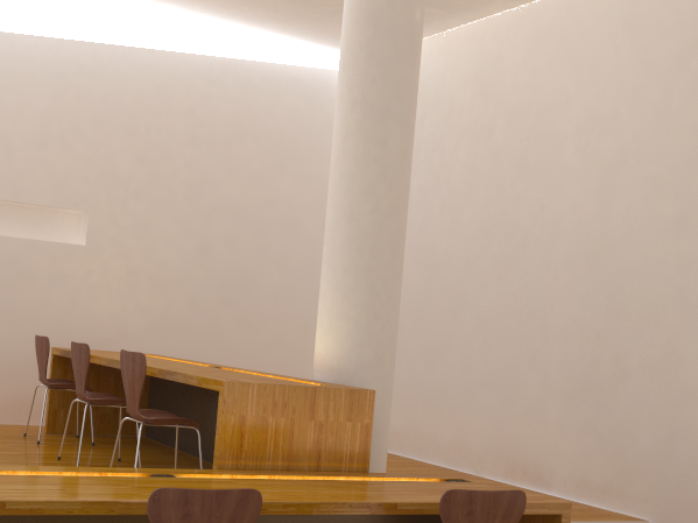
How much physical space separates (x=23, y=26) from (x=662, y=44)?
15.0ft

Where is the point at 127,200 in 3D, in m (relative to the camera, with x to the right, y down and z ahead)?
(-1.71, -0.47, 7.95)

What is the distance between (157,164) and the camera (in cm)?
809

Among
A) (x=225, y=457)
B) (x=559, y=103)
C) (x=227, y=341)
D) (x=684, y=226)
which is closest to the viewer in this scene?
(x=225, y=457)

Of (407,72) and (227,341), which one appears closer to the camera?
(407,72)

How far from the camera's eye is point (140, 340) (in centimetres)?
797

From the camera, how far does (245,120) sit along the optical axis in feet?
27.8

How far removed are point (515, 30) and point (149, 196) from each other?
9.86 ft

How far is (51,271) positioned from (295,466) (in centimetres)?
377

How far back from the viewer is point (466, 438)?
7.06 m

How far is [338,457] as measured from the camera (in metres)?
4.65

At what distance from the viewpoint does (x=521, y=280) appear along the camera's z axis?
22.2 ft

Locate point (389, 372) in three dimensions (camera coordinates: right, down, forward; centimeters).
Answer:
(21, 57, 533)

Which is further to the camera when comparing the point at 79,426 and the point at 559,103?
the point at 79,426

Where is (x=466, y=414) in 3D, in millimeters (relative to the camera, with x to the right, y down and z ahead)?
(807, 1050, 7092)

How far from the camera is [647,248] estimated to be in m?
5.84

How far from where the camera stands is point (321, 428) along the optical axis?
4614 millimetres

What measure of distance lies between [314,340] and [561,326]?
9.32 ft

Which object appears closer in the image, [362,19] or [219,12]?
[362,19]

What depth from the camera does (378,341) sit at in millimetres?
5267

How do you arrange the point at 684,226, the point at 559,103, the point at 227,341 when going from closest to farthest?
the point at 684,226 < the point at 559,103 < the point at 227,341

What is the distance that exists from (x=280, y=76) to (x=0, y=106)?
230 cm

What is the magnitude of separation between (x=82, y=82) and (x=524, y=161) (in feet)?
11.1
